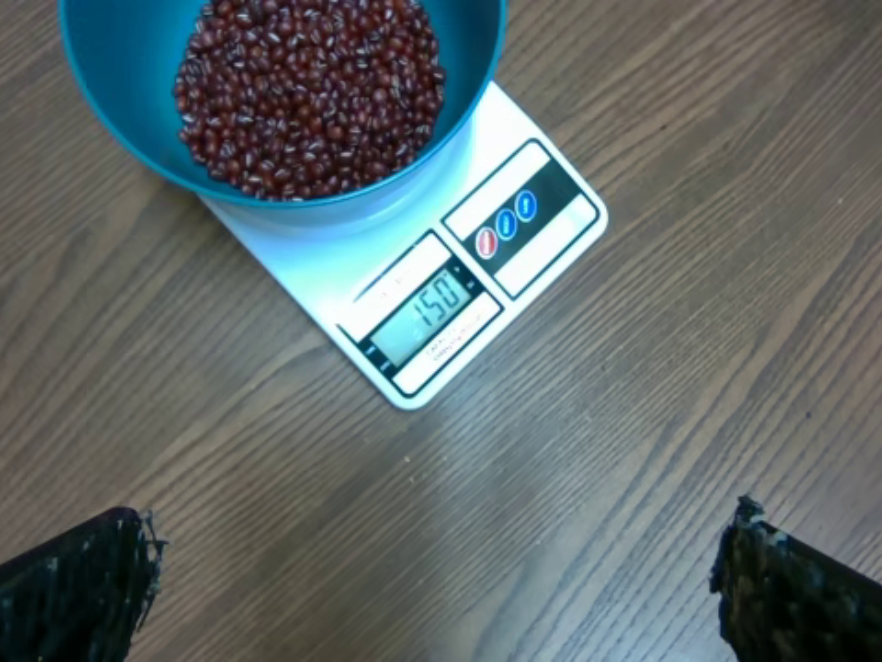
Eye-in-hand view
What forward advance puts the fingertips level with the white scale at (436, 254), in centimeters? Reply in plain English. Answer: The forward offset of the white scale at (436, 254) from the gripper's fingertips along the gripper's pointing direction is 21.6 centimeters.
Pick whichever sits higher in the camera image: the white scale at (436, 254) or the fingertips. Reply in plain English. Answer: In the camera image, the white scale at (436, 254) appears higher than the fingertips.
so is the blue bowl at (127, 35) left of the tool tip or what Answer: Yes
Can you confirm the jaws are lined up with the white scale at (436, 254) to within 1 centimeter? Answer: No
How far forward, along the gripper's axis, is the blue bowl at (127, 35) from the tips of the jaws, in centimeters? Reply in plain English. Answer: In the gripper's forward direction, the gap from the tips to the blue bowl at (127, 35) measures 20.6 centimeters.
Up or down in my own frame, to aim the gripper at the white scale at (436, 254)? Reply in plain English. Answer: In the tool frame, the vertical direction toward the white scale at (436, 254) is down.
